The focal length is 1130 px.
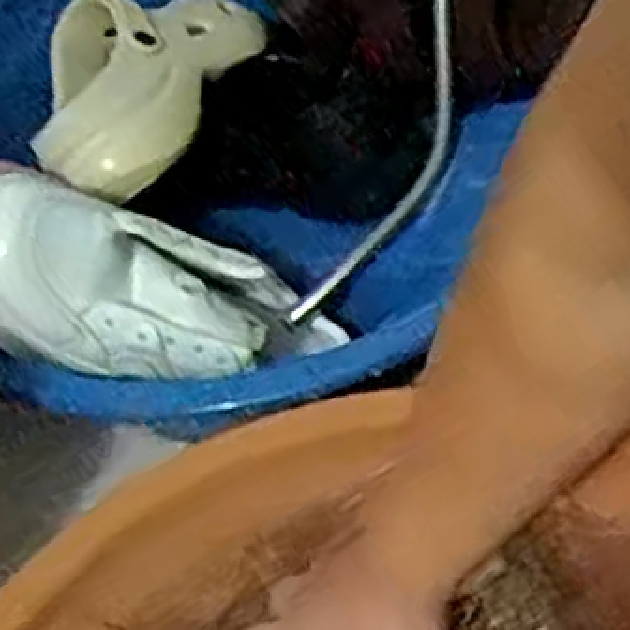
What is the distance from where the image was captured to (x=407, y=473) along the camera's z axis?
581 mm

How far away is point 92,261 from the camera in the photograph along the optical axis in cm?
64.7

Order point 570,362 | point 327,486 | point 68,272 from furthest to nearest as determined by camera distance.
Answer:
point 68,272
point 327,486
point 570,362

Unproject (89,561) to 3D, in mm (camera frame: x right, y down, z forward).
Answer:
(-111, 122, 564)

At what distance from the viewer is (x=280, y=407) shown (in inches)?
23.71

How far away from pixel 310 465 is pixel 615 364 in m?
0.27

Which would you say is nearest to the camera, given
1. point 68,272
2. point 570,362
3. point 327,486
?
point 570,362

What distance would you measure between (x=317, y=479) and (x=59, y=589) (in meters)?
0.14

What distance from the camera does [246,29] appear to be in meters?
0.83

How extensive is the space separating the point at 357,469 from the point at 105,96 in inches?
12.19

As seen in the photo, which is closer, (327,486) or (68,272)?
(327,486)

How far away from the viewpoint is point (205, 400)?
0.64m

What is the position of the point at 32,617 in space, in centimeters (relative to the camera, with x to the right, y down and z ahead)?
(-13.5, 14.6, 55.0)

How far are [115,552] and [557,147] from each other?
33.3 centimetres

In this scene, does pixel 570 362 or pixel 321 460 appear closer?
pixel 570 362

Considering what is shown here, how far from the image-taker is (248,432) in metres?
0.59

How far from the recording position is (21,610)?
0.55m

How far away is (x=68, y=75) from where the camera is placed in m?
0.83

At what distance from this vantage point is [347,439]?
0.59 metres

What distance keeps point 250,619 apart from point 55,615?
93 millimetres

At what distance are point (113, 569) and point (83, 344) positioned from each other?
138 millimetres

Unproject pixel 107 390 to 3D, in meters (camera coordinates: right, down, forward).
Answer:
(-0.114, 0.043, 0.638)
